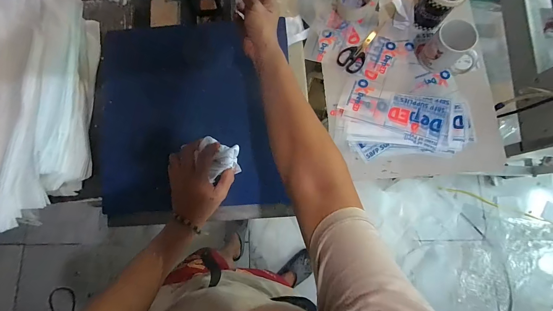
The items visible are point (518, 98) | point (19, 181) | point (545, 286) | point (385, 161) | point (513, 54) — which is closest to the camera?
point (19, 181)

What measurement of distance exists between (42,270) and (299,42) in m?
1.692

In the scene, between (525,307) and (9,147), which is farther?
(525,307)

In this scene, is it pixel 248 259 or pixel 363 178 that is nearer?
pixel 363 178

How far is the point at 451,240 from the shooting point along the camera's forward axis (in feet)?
4.134

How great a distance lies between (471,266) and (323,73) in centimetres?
121.2

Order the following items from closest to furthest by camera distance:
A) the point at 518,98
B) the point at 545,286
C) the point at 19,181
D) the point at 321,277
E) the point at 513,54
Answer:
1. the point at 321,277
2. the point at 19,181
3. the point at 518,98
4. the point at 513,54
5. the point at 545,286

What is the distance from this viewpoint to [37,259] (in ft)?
4.448

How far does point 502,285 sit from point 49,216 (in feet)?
7.364

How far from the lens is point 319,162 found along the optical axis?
0.335 m

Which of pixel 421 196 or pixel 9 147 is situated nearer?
pixel 9 147

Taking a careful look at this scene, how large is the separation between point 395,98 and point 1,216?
0.819 m

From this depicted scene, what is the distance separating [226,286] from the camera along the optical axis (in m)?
0.496

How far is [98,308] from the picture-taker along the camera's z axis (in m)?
0.339

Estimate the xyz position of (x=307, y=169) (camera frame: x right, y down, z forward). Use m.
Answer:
(0.039, 0.018, 0.338)

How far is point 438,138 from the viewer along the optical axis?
0.607m

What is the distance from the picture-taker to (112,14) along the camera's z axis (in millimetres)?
728

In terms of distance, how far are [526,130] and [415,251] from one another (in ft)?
2.592

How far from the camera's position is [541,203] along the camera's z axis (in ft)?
4.207

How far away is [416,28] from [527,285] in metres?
1.292

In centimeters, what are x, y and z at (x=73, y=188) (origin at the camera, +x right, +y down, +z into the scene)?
(-46.2, 7.5, 60.0)

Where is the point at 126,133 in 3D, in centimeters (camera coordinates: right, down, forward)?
(-30.9, -4.5, 54.1)

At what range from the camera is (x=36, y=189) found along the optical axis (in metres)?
0.469
